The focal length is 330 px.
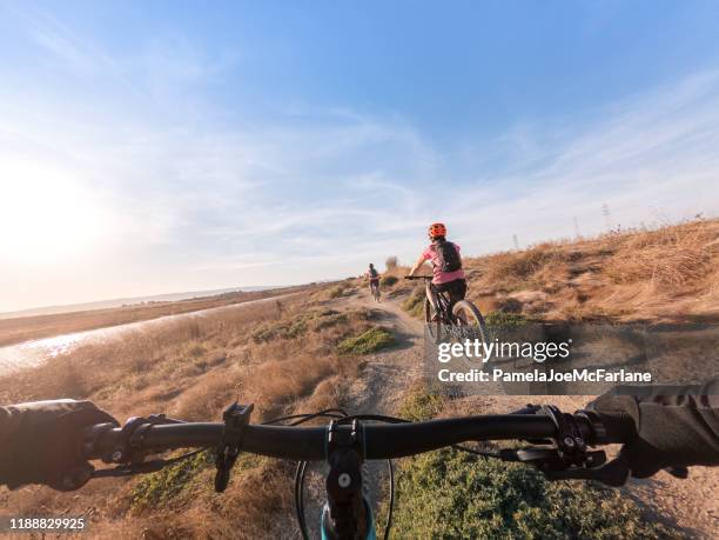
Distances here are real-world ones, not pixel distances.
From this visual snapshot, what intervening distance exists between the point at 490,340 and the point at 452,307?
131 cm

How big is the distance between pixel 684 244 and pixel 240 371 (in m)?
13.5

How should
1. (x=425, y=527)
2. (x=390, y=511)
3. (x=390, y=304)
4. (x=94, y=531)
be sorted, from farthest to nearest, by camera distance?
(x=390, y=304), (x=94, y=531), (x=425, y=527), (x=390, y=511)

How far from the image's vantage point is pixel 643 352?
6.18 m

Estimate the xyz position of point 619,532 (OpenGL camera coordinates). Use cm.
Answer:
(215, -216, -271)

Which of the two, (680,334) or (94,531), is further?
(680,334)

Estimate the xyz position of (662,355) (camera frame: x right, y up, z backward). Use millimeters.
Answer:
(5369, -1522, -5832)

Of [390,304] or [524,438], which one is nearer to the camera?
[524,438]

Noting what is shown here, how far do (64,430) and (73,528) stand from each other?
18.2 ft

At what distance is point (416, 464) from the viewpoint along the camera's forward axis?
13.5ft

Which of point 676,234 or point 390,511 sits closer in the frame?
point 390,511

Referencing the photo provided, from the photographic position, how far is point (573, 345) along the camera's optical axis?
23.5ft

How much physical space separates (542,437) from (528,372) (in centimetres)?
610

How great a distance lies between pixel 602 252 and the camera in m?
13.7

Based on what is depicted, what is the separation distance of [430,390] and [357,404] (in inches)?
59.2

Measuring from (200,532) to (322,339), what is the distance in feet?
26.6

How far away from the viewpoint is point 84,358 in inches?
840

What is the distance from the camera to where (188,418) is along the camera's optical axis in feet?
26.3

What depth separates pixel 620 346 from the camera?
6.61 m

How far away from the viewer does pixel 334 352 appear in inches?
385

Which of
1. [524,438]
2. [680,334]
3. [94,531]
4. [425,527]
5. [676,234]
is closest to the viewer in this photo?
[524,438]

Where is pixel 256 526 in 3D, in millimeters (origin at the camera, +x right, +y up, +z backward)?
(-1262, -3145, -4035)

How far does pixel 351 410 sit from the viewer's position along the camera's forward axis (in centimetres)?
650
